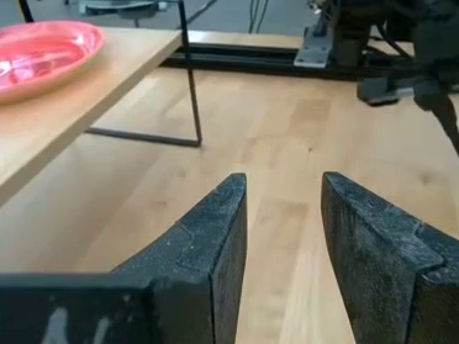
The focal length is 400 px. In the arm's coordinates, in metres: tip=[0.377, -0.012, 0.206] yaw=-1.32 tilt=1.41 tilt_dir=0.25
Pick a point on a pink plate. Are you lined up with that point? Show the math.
Pink plate: at (5, 64)
Going straight down, the gripper lands: below the picture
Error right in the picture ≈ -0.226 m
Error up in the picture ≈ 0.245 m
Picture right, in the arm's axes = (cos(yaw), sin(yaw)) = (cos(-1.32), sin(-1.32)) = (0.248, -0.969)
Picture up, in the arm's axes = (-sin(yaw), cos(yaw)) = (0.969, 0.248)
Move = error right × picture right + error up × picture up = -0.226 × (0.248, -0.969) + 0.245 × (0.969, 0.248) = (0.181, 0.280) m
Target = tip + move = (0.377, -0.012) + (0.181, 0.280) = (0.558, 0.268) m
Distance to move = √(0.181² + 0.280²) = 0.333 m
Lined up (within 0.02 m)? 0.333 ≥ 0.02, so no
